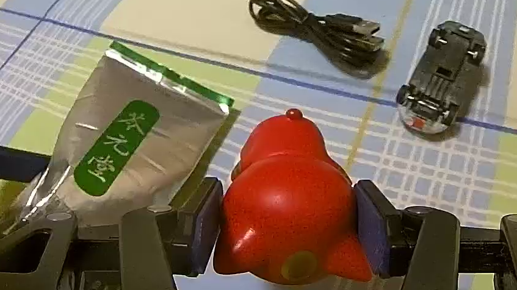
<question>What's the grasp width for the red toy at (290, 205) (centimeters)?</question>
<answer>Approximately 3.7 cm.</answer>
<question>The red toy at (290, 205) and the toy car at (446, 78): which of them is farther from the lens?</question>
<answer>The toy car.</answer>
